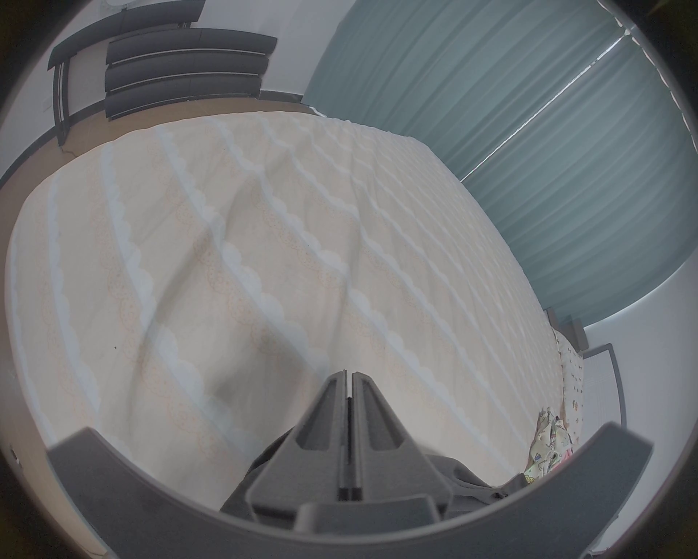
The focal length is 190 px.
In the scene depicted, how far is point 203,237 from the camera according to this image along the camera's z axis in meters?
0.125

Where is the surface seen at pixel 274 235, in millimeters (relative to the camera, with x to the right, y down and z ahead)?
(-71, -42, 174)

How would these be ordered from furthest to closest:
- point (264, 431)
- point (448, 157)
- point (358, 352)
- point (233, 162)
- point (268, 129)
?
point (448, 157) > point (268, 129) > point (233, 162) > point (358, 352) > point (264, 431)

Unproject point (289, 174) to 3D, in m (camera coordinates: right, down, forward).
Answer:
(-0.077, -0.138, 0.224)

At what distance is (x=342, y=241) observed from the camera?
0.690 feet

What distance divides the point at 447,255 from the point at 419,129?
4.645ft

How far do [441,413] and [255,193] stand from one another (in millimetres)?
324

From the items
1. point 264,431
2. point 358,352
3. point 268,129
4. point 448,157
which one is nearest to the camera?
point 264,431

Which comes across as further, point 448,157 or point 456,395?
point 448,157

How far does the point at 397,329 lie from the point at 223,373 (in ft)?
0.544

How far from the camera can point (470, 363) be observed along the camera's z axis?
0.786 ft

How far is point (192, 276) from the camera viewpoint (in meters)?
0.116

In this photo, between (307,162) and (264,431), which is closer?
(264,431)

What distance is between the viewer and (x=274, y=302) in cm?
14.5

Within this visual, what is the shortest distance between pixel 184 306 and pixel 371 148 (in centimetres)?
49.4

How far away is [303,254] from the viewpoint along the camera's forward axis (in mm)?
180

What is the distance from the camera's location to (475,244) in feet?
1.567

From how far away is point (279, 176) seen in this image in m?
0.211

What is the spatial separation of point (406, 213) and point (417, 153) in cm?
55.7

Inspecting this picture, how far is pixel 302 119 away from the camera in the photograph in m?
0.308

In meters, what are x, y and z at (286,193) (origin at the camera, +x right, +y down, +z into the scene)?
(-0.073, -0.103, 0.208)

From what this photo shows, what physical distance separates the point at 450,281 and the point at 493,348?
168mm

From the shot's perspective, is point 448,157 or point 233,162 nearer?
point 233,162
